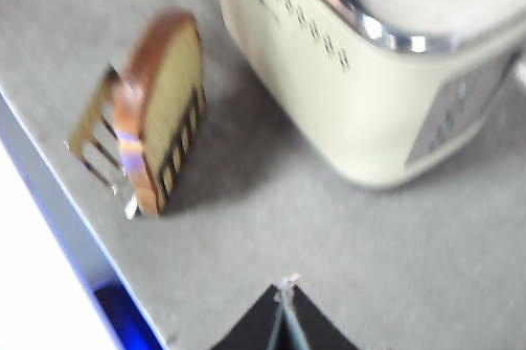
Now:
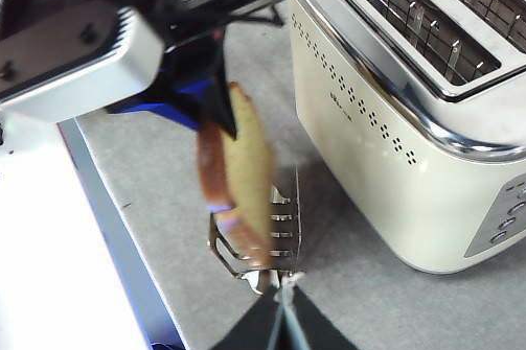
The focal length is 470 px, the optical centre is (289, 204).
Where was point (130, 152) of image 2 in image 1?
[39, 76]
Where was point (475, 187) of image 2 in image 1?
[411, 88]
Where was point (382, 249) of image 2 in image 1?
[323, 165]
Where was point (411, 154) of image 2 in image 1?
[344, 54]
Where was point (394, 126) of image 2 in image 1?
[324, 22]
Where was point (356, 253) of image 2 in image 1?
[296, 171]
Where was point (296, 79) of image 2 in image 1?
out of view
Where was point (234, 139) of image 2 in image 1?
moved
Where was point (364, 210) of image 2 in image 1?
[302, 126]
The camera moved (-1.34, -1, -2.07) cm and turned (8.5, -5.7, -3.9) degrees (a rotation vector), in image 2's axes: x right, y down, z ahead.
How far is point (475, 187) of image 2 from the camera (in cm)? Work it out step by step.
Match in image 1: (411, 88)
Lens distortion: small
Without the rotation = (411, 88) rotated by (-8.5, 5.7, 3.9) degrees = (464, 168)
Disparity in y = 168 - 187 = -19 px
Pixels from centre = 168 - 204 = -36 px
Depth = (focal length × move down - pixels from centre × move ahead) / disparity = (470 × (-1) - (-36) × (-2.07)) / (-19) = (-470 - 74.52) / (-19) = -544.52 / (-19) = 28.7 cm
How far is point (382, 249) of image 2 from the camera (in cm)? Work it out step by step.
Match in image 1: (323, 165)
Lens distortion: small
Without the rotation = (323, 165) rotated by (-8.5, 5.7, 3.9) degrees = (371, 239)
Disparity in x = 371 - 382 = -11 px
Pixels from centre = 371 - 289 = 82 px
Depth = (focal length × move right - pixels from centre × move ahead) / disparity = (470 × (-1.34) - 82 × (-2.07)) / (-11) = (-629.8 - (-169.74)) / (-11) = -460.06 / (-11) = 41.8 cm
